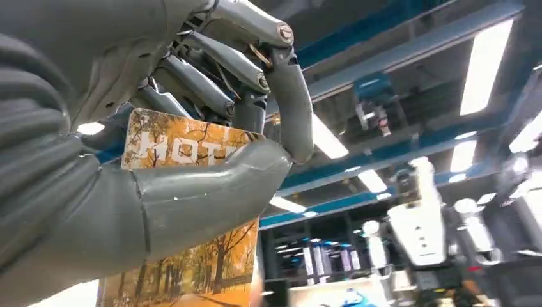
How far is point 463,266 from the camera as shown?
138.9 centimetres

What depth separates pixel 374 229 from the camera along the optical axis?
5.887 feet

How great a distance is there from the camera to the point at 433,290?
1429mm

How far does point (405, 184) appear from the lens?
1.85 m

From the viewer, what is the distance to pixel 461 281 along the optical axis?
54.19 inches

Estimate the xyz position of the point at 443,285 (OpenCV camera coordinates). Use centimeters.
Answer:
(88.0, 67.1, 140.9)

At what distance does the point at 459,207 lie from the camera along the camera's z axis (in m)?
1.57

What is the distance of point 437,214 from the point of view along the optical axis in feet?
5.16

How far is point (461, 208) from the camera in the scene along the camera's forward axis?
156.2 cm

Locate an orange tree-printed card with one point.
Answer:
(186,256)

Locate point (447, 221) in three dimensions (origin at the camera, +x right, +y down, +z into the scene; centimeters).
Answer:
(100.3, 38.0, 156.7)
